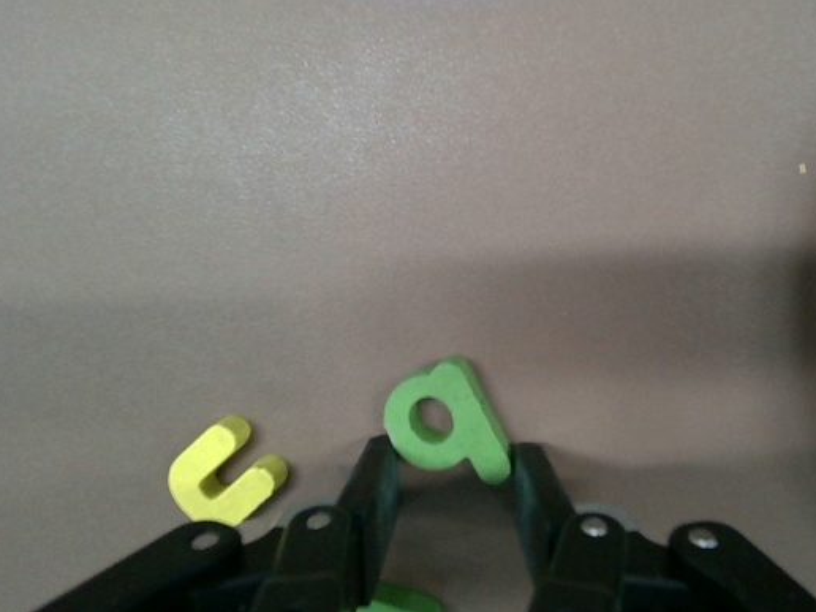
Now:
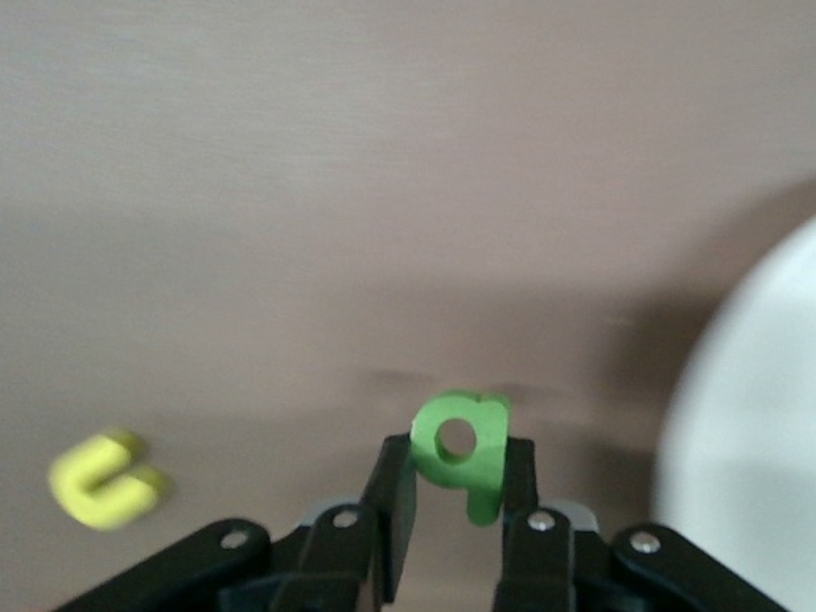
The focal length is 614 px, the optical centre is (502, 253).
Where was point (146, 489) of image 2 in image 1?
[264, 477]
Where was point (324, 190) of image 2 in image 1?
[400, 88]
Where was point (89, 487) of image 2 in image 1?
[202, 482]
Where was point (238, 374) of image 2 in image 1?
[341, 326]
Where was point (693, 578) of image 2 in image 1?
on the gripper
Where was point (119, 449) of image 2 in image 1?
[230, 439]
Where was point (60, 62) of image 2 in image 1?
[84, 7]
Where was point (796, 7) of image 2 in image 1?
out of view
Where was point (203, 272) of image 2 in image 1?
[280, 214]
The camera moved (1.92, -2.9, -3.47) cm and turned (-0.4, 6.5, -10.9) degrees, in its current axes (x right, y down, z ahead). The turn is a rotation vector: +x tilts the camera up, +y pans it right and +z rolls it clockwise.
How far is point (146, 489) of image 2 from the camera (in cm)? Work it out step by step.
Same point in image 1: (264, 477)
Lens distortion: small
With the camera's turn undone = (264, 477) rotated by (0.4, -6.5, 10.9) degrees = (140, 426)
Parallax in y = 426 − 489 = -63 px
Pixels from centre = 426 − 253 = 173 px
Depth = (focal length × move down − pixels from centre × move ahead) / parallax = (614 × (-2.9) − 173 × (-3.47)) / (-63) = (-1780.6 − (-600.31)) / (-63) = -1180.29 / (-63) = 18.7 cm
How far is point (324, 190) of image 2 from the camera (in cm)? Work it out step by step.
Same point in image 1: (400, 88)
Lens distortion: small
With the camera's turn undone = (400, 88) rotated by (0.4, -6.5, 10.9) degrees = (362, 56)
Parallax in y = 56 − 190 = -134 px
Pixels from centre = 56 − 253 = -197 px
Depth = (focal length × move down − pixels from centre × move ahead) / parallax = (614 × (-2.9) − (-197) × (-3.47)) / (-134) = (-1780.6 − 683.59) / (-134) = -2464.19 / (-134) = 18.4 cm
